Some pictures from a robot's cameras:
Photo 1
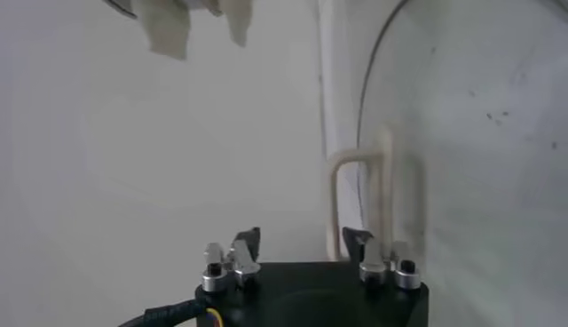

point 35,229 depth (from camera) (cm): 61.8
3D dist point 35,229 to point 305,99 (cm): 63.8
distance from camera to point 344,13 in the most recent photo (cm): 37.6
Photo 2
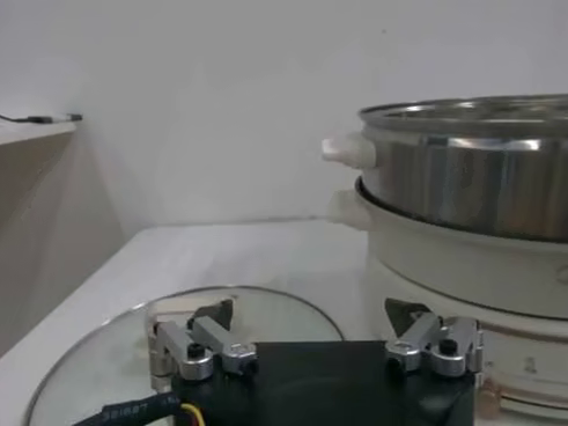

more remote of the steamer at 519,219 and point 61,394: point 61,394
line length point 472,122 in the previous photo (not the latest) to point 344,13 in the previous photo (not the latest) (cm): 28.4
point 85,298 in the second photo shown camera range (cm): 50.1
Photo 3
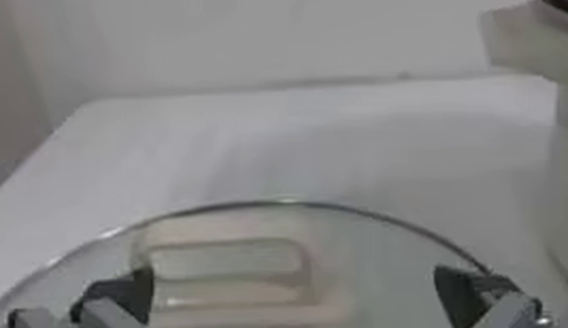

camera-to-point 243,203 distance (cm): 48.7
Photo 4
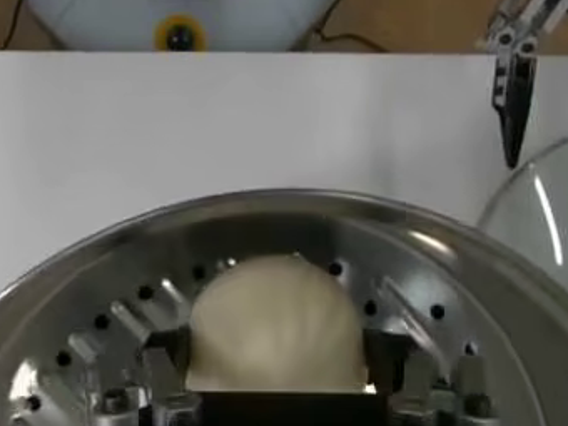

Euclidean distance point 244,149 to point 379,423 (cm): 26.8
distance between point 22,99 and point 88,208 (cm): 8.8
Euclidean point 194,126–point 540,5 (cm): 23.4
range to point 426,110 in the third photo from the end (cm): 44.7
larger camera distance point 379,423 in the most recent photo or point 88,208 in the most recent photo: point 88,208 in the most recent photo
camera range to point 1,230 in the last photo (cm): 36.4
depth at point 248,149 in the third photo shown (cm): 57.0
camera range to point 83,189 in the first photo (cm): 60.2
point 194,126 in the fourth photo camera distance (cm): 38.8
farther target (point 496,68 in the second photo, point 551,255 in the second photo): point 496,68 in the second photo
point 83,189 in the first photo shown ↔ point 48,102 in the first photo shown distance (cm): 18.2
